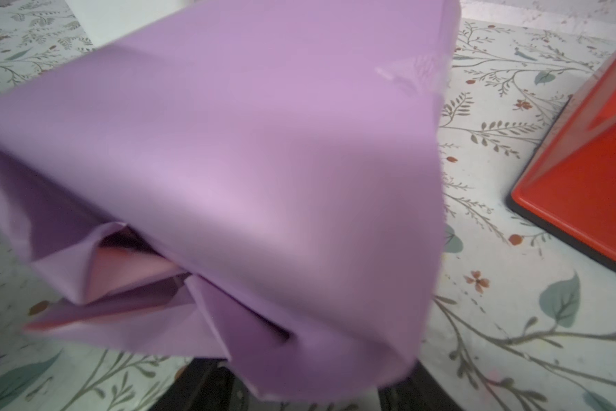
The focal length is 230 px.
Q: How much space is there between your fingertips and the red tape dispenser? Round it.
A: That's about 15 cm.
